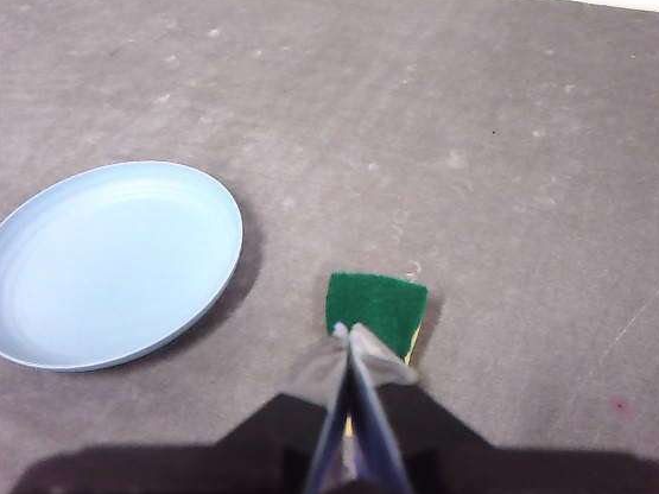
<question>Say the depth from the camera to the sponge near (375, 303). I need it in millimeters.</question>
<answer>343 mm.</answer>
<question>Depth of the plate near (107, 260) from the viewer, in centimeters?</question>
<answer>42.6 cm.</answer>
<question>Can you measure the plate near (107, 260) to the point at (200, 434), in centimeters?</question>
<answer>16.7 cm.</answer>
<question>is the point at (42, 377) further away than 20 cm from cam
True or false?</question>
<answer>True.</answer>
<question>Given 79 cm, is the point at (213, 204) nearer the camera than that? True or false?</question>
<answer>True.</answer>
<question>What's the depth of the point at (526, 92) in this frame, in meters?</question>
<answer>0.535 m.</answer>
